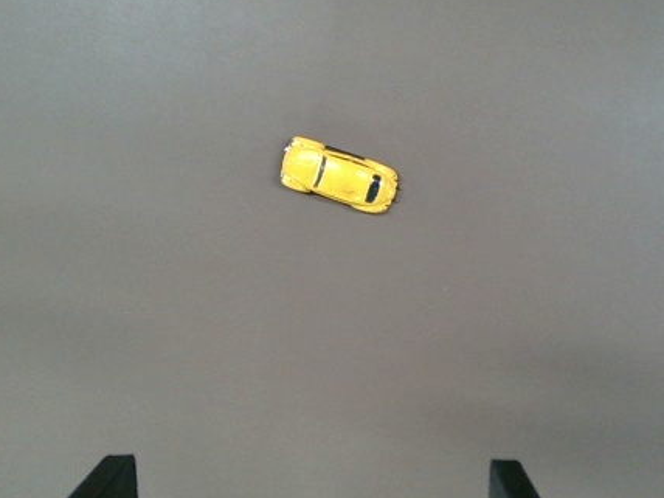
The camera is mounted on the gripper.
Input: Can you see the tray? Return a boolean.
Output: False
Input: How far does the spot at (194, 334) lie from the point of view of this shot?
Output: 606 millimetres
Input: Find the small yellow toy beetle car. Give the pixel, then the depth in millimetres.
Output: (338, 174), 535 millimetres
